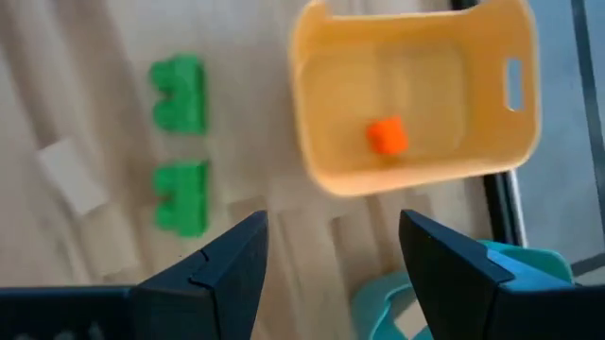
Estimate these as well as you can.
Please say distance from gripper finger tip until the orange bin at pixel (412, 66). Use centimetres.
About 26.2cm.
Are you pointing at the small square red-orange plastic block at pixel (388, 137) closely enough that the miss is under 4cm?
No.
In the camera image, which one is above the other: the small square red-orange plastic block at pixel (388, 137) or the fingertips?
The small square red-orange plastic block at pixel (388, 137).
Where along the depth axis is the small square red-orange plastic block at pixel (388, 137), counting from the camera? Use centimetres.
About 28.7cm.
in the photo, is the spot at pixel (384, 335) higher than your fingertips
No.
